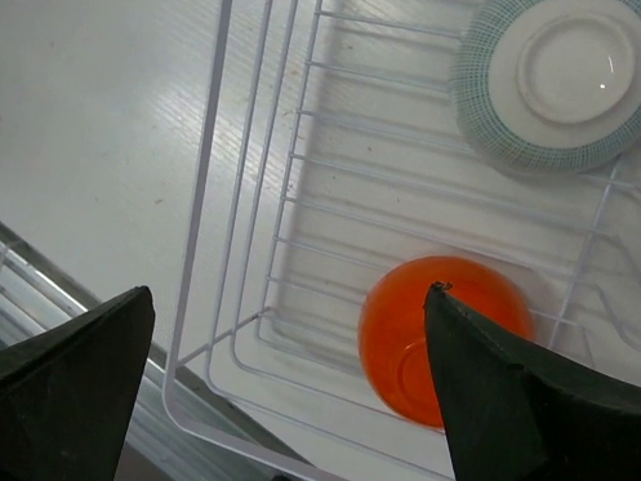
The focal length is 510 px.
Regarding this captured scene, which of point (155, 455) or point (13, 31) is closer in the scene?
point (13, 31)

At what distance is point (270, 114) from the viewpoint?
0.354 metres

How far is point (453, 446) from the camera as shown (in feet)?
0.401

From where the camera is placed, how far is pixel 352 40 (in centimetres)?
32.9

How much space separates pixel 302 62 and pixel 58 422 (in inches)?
11.59

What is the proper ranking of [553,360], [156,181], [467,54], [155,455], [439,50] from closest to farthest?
[553,360] → [467,54] → [439,50] → [156,181] → [155,455]

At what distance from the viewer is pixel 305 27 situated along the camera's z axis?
33.5 cm

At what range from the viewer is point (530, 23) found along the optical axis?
0.783 ft

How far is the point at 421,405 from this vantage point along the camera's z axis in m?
0.296

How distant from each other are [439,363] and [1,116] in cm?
43.0

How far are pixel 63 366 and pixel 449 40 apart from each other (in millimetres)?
295

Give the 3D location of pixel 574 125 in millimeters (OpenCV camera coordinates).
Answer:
(119, -54, 240)

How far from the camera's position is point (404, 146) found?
33.6cm

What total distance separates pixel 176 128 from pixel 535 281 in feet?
0.902

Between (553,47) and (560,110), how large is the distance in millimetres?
28

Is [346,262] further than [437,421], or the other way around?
[346,262]

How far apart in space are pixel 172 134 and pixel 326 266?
152 mm

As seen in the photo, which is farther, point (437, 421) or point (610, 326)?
point (610, 326)

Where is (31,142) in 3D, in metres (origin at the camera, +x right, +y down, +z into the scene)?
(-0.241, -0.082, 0.411)

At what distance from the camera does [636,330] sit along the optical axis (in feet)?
1.070

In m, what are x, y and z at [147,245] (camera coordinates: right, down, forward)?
(-0.139, 0.004, 0.404)

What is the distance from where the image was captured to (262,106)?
1.165 feet

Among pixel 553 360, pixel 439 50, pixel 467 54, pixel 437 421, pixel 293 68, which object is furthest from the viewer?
pixel 293 68
